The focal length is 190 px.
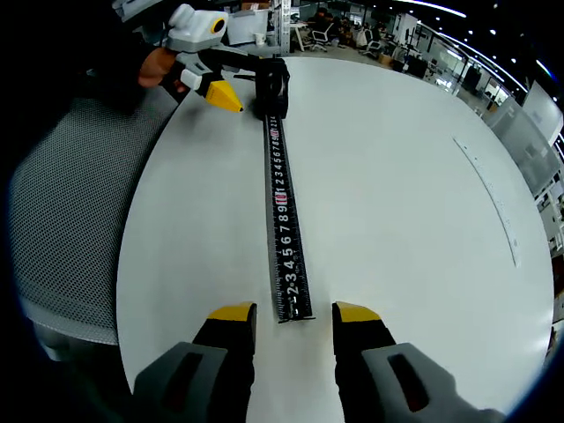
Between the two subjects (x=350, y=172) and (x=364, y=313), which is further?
(x=350, y=172)

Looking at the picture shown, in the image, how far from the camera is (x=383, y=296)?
135mm

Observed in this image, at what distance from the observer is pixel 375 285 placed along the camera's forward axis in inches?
5.52

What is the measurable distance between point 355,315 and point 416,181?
19.5 cm

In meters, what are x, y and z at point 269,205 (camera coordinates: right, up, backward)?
(-0.018, 0.010, -0.168)

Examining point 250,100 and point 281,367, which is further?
point 250,100

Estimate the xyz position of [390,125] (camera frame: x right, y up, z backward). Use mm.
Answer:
(171, 154, -253)

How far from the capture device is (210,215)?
170 millimetres

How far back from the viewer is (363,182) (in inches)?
7.51

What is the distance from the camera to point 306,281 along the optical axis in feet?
0.435

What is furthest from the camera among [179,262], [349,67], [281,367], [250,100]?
[349,67]

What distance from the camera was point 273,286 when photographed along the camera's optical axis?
14.1 centimetres

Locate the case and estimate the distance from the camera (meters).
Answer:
(272, 83), 0.198 meters

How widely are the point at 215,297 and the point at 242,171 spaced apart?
5.17 inches

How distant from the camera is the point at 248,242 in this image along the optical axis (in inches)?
6.23

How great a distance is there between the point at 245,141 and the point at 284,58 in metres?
0.458

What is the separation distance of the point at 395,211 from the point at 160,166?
0.968ft

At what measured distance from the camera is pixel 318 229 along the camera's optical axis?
0.165 meters

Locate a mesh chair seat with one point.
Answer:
(70, 203)
